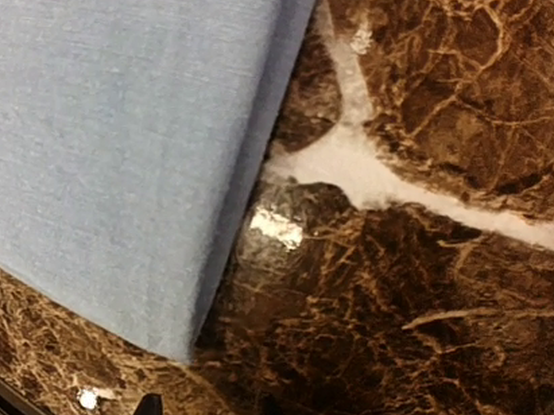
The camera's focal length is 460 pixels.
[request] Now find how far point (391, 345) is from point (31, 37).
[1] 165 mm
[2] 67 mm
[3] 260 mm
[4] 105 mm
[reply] 4
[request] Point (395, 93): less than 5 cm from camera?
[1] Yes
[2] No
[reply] 2
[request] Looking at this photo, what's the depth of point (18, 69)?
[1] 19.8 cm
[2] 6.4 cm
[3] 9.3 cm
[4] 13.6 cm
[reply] 3
